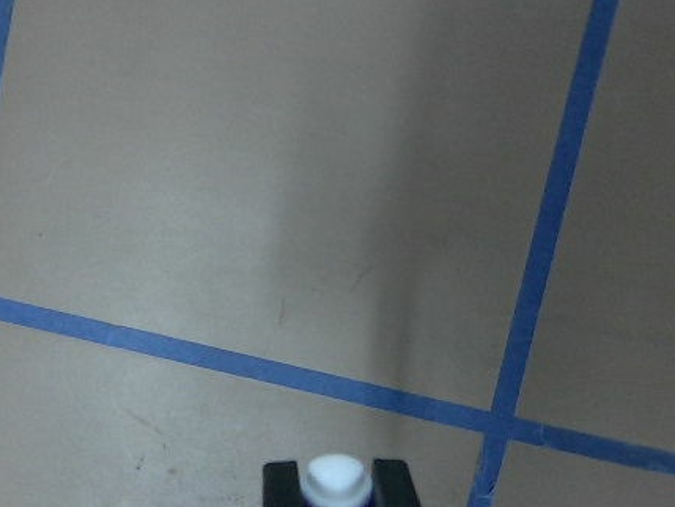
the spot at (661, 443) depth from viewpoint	32.1 cm
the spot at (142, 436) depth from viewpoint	31.6 cm
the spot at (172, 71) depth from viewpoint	29.8 cm
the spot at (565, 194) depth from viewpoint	30.7 cm
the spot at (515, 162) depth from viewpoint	30.6 cm
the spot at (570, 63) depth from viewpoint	30.1 cm
